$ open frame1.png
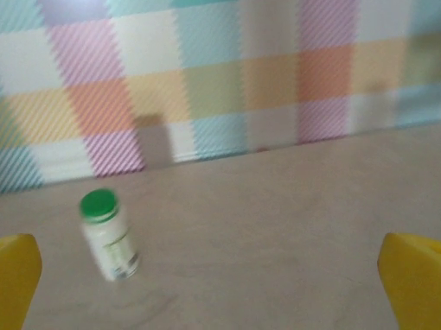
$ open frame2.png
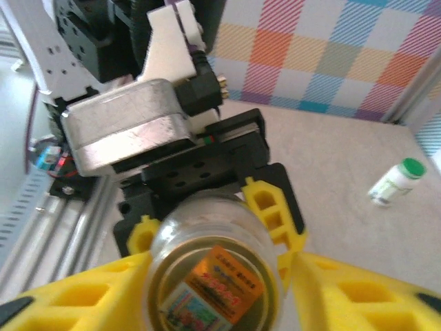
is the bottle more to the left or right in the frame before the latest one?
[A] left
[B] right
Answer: A
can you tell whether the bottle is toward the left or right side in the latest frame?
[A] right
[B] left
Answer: A
